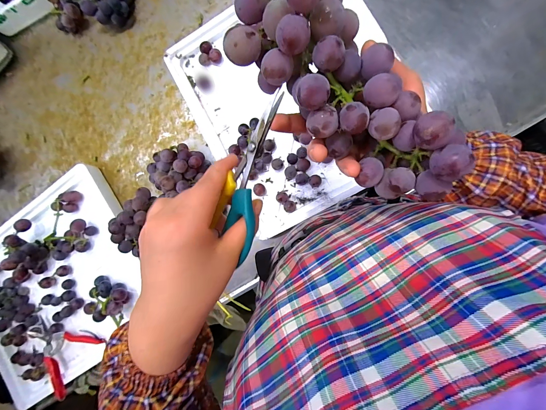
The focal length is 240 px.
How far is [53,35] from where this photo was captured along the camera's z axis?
22.42 inches

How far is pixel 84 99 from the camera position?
1.839ft

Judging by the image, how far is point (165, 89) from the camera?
54.1 centimetres

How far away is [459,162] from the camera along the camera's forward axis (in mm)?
156

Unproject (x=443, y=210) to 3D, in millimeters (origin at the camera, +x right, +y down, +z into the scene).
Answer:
(148, 5, 210)

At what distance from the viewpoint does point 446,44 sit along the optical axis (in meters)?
0.449

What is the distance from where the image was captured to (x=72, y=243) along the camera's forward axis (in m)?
0.529

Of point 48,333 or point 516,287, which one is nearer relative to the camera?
point 516,287

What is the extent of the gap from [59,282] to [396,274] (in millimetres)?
712

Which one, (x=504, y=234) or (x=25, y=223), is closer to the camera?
(x=504, y=234)

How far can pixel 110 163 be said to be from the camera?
557 mm

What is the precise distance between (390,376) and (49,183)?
0.767 metres

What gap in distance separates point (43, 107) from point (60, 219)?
0.276m

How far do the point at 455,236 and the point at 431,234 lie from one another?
15 millimetres

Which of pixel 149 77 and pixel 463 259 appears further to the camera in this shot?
pixel 149 77

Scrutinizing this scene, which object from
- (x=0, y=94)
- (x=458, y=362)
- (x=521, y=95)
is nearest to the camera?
(x=458, y=362)

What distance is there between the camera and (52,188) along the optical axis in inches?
21.81

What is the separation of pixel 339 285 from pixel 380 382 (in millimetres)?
74

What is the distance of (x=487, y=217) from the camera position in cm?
18.2

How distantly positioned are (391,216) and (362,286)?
0.079 meters

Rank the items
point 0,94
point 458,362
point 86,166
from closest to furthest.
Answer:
point 458,362, point 86,166, point 0,94

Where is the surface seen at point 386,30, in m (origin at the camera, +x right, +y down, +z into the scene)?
(0.217, -0.334, 0.464)

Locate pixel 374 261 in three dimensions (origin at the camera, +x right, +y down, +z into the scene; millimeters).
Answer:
(86, 48, 205)
